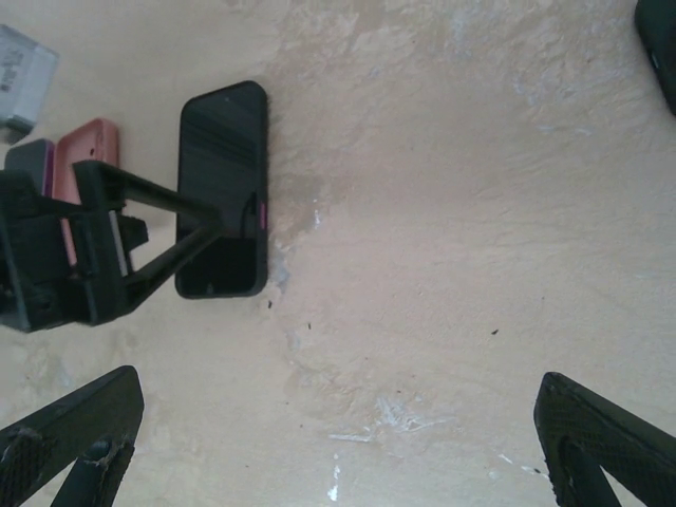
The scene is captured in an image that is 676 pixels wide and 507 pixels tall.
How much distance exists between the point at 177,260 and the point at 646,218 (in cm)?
22.9

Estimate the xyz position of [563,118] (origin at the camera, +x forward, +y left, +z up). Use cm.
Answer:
(21.1, -11.6, 6.8)

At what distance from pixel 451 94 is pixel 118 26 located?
0.327 meters

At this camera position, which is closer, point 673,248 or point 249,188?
point 673,248

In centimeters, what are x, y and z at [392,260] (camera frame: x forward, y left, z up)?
(23.8, -3.3, -0.5)

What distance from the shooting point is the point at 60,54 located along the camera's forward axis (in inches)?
16.45

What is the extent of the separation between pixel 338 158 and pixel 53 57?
0.154 m

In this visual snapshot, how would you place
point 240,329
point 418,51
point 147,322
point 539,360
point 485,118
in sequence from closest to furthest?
point 539,360 < point 485,118 < point 418,51 < point 240,329 < point 147,322

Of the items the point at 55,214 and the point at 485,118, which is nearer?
the point at 55,214

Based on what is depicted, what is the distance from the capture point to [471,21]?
0.239 m

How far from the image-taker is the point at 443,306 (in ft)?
0.731

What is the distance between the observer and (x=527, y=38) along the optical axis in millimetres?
224

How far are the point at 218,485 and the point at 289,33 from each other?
0.310 m

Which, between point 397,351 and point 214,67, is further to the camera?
point 214,67

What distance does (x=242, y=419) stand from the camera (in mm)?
265

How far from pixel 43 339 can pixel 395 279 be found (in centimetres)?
32.3

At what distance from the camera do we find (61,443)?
6.9 centimetres

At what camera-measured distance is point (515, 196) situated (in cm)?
21.5

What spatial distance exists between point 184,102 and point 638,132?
0.304m

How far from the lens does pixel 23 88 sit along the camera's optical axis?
0.182 meters

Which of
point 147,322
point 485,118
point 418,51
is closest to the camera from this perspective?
point 485,118

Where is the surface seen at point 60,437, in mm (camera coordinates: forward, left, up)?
(69, 46, -31)

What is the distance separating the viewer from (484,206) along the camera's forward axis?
8.71 inches
